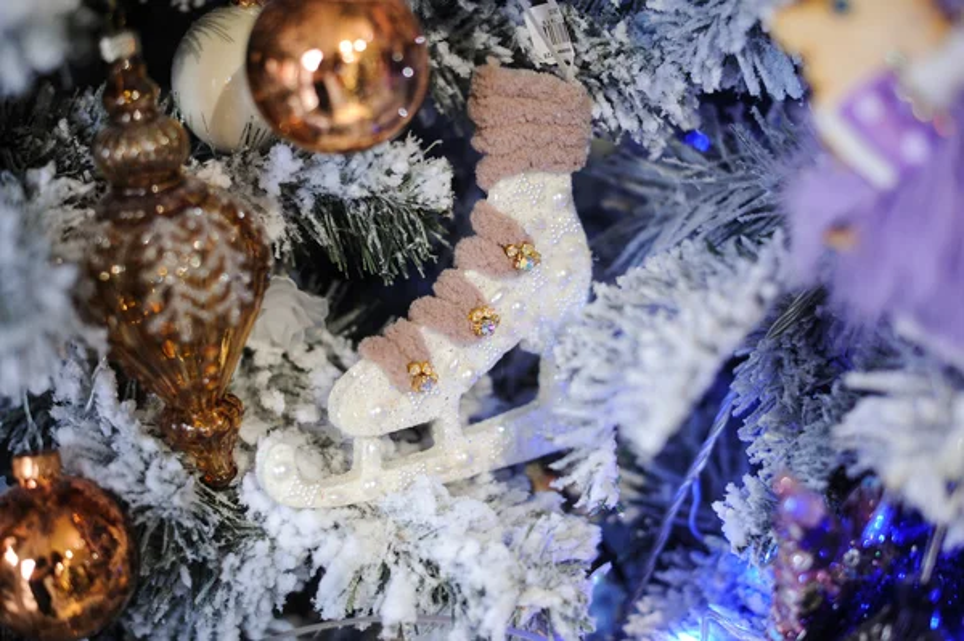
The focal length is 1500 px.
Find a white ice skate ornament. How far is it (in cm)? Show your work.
Position in the image: (469, 310)
Edges: (367, 500), (585, 95)
Size in pixels = √((585 − 367)² + (500 − 95)²) = 460 px
True size ≈ 15.4 cm
Depth = focal length × true size ÷ size in pixels = 1500 × 15.4 ÷ 460 = 50.2 cm
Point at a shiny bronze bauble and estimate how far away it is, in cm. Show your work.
Position in the image: (171, 269)
Edges: (122, 34), (219, 484)
Size in pixels = √((219 − 122)² + (484 − 34)²) = 460 px
True size ≈ 13.2 cm
Depth = focal length × true size ÷ size in pixels = 1500 × 13.2 ÷ 460 = 43.0 cm
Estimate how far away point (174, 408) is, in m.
0.47
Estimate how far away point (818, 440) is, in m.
0.47
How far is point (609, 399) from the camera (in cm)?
43.2
